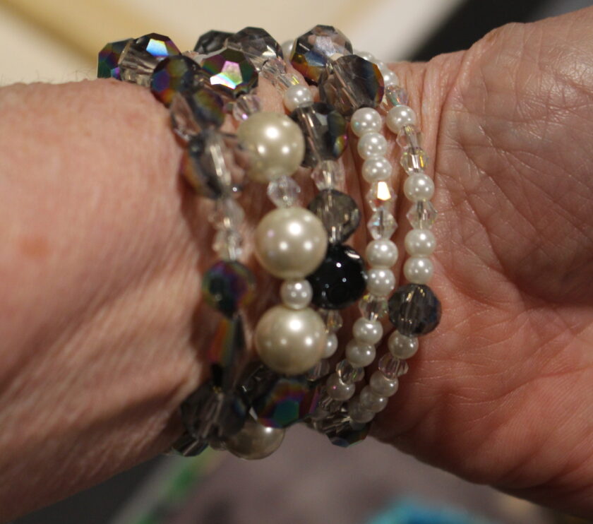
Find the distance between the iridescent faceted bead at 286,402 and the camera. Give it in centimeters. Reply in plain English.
In camera coordinates, the iridescent faceted bead at 286,402 has a depth of 15.1 cm.
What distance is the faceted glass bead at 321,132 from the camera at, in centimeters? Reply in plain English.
From the viewpoint of this photo, the faceted glass bead at 321,132 is 15.5 cm away.
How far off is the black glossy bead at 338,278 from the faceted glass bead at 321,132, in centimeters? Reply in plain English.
The black glossy bead at 338,278 lies at a distance from the faceted glass bead at 321,132 of about 2.4 cm.
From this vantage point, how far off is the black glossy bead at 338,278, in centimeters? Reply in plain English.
The black glossy bead at 338,278 is at a depth of 15.0 cm.
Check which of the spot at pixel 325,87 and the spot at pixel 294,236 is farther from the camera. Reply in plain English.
Of the pair the spot at pixel 325,87 and the spot at pixel 294,236, the one farther out is the spot at pixel 325,87.
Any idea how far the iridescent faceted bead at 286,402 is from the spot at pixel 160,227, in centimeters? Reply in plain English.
Measured in 3D, the distance from the iridescent faceted bead at 286,402 to the spot at pixel 160,227 is 3.4 cm.
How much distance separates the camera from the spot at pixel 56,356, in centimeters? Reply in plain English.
Seen from the camera, the spot at pixel 56,356 lies at a depth of 14.1 cm.
